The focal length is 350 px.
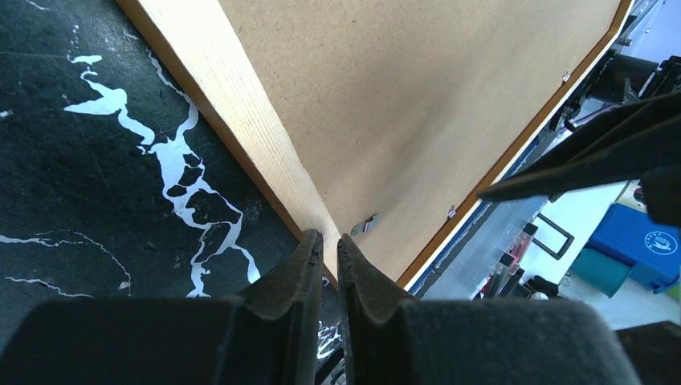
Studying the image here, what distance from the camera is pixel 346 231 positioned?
0.189 m

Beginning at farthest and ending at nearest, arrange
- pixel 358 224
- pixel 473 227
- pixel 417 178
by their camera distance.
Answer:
pixel 473 227 > pixel 417 178 > pixel 358 224

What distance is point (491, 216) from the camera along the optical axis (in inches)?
19.38

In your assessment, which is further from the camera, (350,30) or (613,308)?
(613,308)

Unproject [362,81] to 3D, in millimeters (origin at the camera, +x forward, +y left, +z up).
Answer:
(136, -11, 45)

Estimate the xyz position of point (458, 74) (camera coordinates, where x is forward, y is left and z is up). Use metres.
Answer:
(0.186, -0.067, 0.065)

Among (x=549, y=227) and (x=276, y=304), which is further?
(x=549, y=227)

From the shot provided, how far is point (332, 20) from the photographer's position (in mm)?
111

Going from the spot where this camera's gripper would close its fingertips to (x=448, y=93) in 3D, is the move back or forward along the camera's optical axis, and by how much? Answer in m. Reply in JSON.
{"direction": "forward", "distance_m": 0.039}

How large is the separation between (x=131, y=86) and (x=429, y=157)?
0.547 ft

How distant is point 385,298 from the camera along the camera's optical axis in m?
0.077

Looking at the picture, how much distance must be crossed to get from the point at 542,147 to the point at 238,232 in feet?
1.622

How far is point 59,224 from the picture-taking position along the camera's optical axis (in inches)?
3.71

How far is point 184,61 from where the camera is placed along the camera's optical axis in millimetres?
82

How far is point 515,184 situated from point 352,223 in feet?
0.267

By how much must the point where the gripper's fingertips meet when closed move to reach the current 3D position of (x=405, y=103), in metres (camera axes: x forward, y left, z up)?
(0.015, -0.036, 0.061)

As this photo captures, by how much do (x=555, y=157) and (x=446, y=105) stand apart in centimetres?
6.1

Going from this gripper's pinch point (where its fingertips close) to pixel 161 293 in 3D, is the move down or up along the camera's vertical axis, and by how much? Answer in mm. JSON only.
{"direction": "down", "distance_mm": 20}

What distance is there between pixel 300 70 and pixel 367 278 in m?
0.069

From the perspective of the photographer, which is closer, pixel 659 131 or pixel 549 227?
pixel 659 131

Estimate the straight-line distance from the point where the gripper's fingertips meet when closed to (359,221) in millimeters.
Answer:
48

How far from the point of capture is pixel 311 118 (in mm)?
127

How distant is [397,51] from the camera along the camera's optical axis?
0.142 meters

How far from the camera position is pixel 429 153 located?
0.692ft

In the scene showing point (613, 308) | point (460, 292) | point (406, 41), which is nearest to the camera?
point (406, 41)

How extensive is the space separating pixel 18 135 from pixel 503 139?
12.60 inches

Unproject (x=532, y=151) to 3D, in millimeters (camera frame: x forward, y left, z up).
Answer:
(459, -265, 59)
